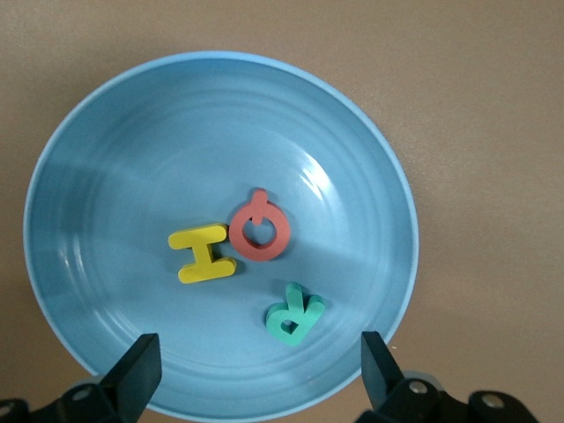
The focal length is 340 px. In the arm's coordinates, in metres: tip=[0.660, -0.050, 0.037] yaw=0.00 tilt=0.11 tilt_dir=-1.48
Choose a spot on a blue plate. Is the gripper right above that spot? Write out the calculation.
Blue plate: pixel (169, 147)
Spot straight below the gripper: (264, 299)
Offset right in the image ≈ -0.047 m
Offset up in the image ≈ 0.089 m
Image right, in the arm's axes = (cos(yaw), sin(yaw)) = (cos(0.00), sin(0.00)) = (1.000, 0.000)
Image up, in the arm's axes = (-sin(yaw), cos(yaw)) = (0.000, 1.000)
Move = offset right × image right + offset up × image up = -0.047 × (1.000, 0.000) + 0.089 × (0.000, 1.000) = (-0.047, 0.089) m
Target = tip + move = (0.660, -0.050) + (-0.047, 0.089) = (0.613, 0.039) m
Distance to move = √((-0.047)² + 0.089²) = 0.101 m
Lined up (within 0.02 m)? 0.101 ≥ 0.02, so no
